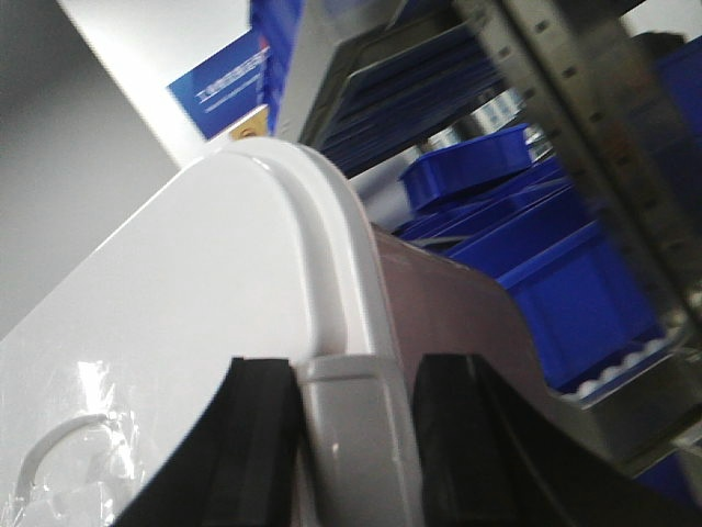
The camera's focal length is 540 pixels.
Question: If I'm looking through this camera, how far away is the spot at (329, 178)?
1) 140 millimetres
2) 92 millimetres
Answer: 1

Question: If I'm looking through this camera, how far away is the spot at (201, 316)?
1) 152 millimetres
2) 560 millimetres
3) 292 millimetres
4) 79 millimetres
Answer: 1

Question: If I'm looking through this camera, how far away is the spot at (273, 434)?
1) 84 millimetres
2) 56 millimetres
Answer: 1

